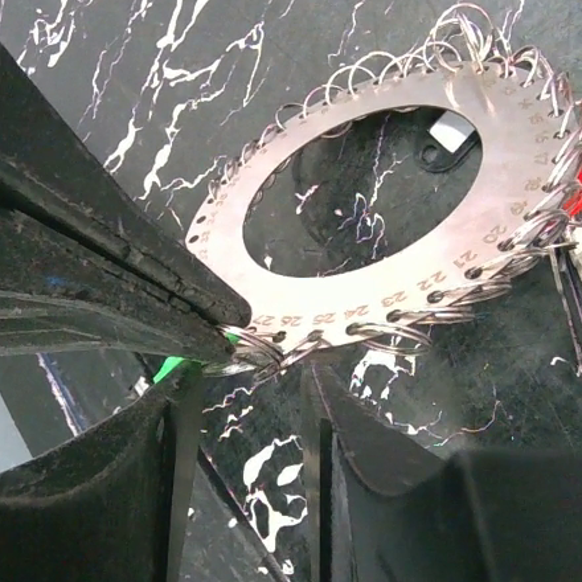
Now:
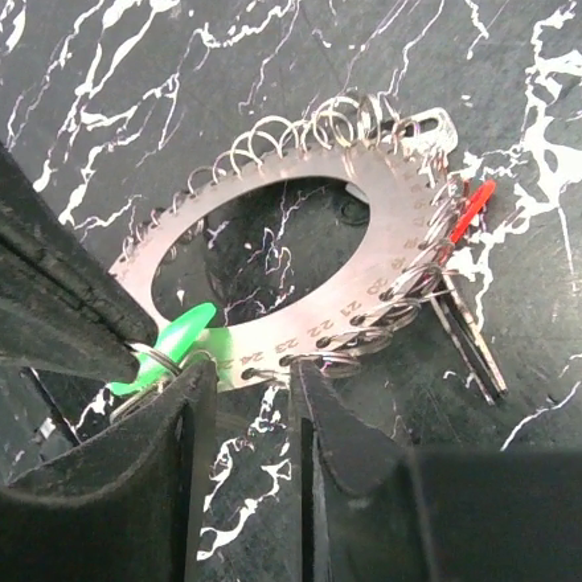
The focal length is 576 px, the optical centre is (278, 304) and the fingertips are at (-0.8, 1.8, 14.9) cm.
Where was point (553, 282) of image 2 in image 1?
out of view
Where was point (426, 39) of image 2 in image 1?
out of view
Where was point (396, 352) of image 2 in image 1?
[499, 332]
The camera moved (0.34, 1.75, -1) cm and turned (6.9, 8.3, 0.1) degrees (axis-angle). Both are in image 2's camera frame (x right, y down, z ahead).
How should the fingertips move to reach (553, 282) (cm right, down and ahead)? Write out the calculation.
Match in image 1: out of view, so can't triangulate
Depth by eye ≈ 20.4 cm
Right of the camera = (x - centre x) × depth / focal length = (553 - 278) × 20.4 / 576 = 9.7 cm
Down from the camera = (y - centre y) × depth / focal length = (282 - 304) × 20.4 / 576 = -0.8 cm
From the fingertips = (right, down, depth) - fingertips = (9.7, -0.8, 20.4) - (-0.8, 1.8, 14.9) = (10.5, -2.6, 5.5) cm
Between the fingers? no
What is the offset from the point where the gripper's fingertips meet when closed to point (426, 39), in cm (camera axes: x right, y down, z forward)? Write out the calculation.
Match in image 1: out of view, so can't triangulate
Depth by eye ≈ 23.9 cm
Right of the camera = (x - centre x) × depth / focal length = (426 - 278) × 23.9 / 576 = 6.1 cm
Down from the camera = (y - centre y) × depth / focal length = (39 - 304) × 23.9 / 576 = -11.0 cm
From the fingertips = (right, down, depth) - fingertips = (6.1, -11.0, 23.9) - (-0.8, 1.8, 14.9) = (6.9, -12.8, 9.0) cm
Between the fingers? no
